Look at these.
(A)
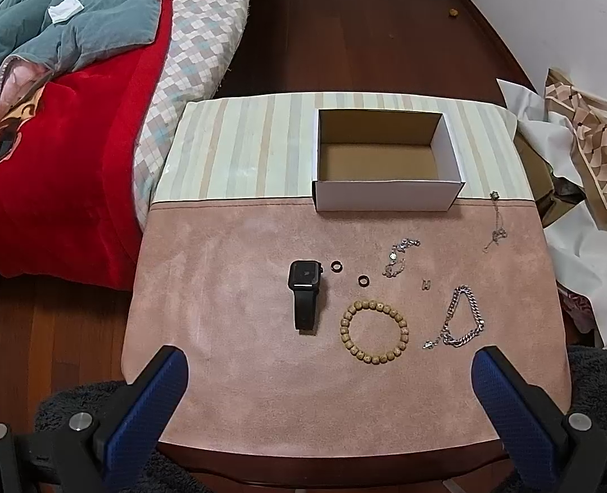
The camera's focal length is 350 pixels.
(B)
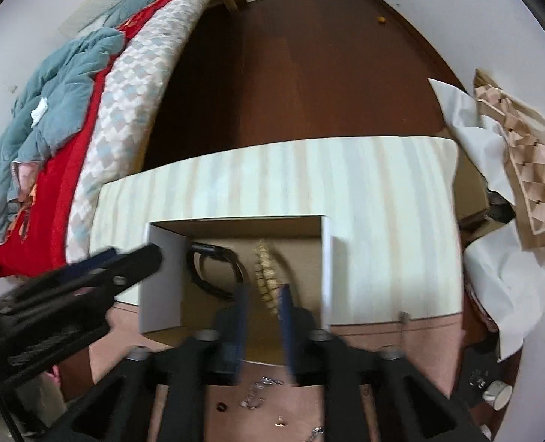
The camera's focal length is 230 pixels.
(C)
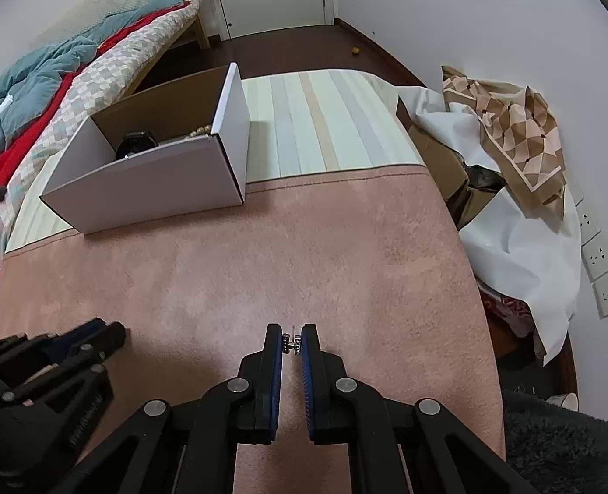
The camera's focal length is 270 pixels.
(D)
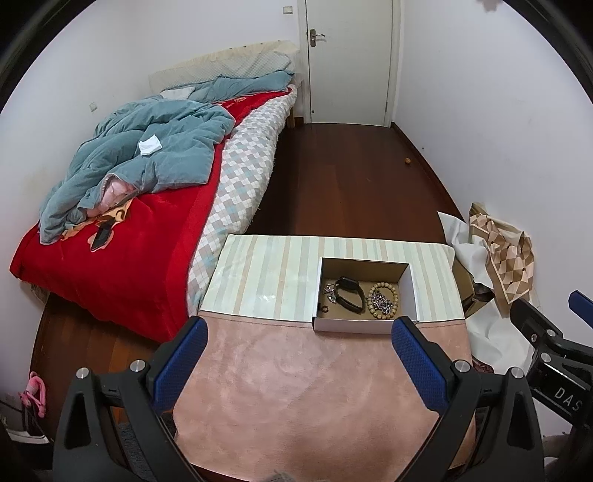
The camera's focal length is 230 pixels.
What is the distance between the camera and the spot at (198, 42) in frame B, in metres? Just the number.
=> 1.239
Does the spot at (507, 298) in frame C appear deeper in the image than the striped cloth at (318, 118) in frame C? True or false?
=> True.
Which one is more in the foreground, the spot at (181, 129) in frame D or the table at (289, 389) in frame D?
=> table at (289, 389) in frame D
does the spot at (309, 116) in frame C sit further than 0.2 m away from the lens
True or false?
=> True.
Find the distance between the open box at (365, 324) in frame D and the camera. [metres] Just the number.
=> 0.358
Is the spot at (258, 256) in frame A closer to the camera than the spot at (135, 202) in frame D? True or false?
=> True.
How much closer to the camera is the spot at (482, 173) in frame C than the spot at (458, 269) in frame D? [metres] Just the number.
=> 0.228
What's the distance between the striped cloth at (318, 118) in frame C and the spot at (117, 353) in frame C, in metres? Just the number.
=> 0.280
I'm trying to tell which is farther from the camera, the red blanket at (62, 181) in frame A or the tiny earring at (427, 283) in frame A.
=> red blanket
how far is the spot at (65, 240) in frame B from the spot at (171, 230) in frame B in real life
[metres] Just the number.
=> 0.289
